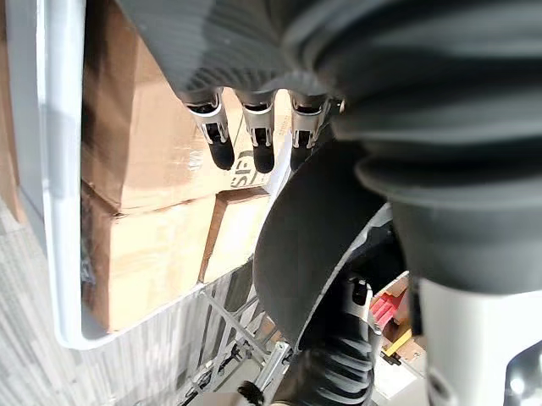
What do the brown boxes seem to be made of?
Cardboard

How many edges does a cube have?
Twelve

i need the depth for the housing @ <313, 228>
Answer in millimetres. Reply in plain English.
Along the camera's viewing axis, the housing @ <313, 228> is 88 mm out.

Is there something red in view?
Yes, at the lower right

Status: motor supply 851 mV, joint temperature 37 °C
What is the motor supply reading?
851 mV

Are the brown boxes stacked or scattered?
Packed together in a stack

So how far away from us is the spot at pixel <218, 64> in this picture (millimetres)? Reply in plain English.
The z-distance from the camera to the spot at pixel <218, 64> is 76 mm.

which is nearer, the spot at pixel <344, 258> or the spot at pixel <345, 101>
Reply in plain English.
Between the spot at pixel <344, 258> and the spot at pixel <345, 101>, the one that comes first in depth is the spot at pixel <345, 101>.

